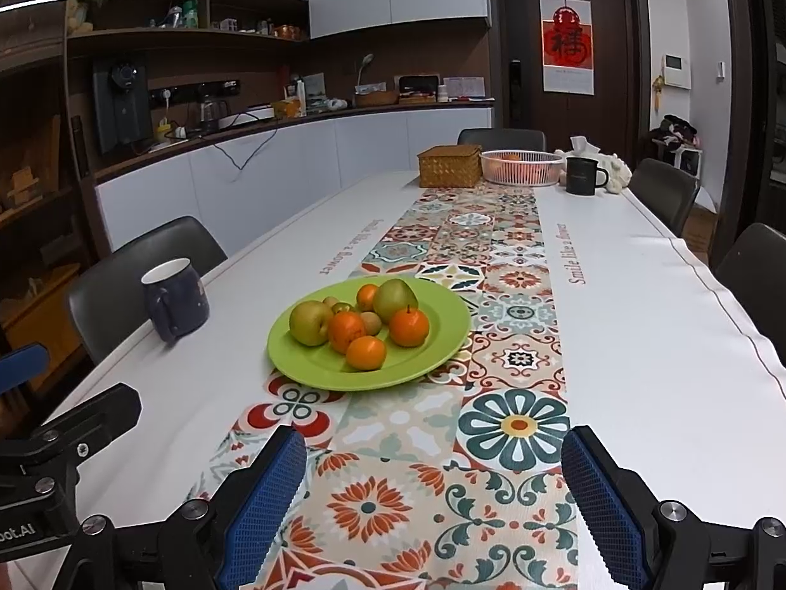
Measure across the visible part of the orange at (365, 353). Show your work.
Real span ~ 3.7 cm
Endpoints: (346, 353), (385, 353)
Apparent span = 385 - 346 = 39 px
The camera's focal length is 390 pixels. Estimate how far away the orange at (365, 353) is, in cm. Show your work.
Distance from the camera = focal length * real span / apparent span = 390 * 3.7 / 39 = 37.0 cm
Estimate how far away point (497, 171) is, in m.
1.06
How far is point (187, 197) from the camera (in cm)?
106.8
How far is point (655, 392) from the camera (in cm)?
32.3
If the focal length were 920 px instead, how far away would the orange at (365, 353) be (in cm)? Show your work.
Distance from the camera = focal length * real span / apparent span = 920 * 3.7 / 39 = 87.3 cm
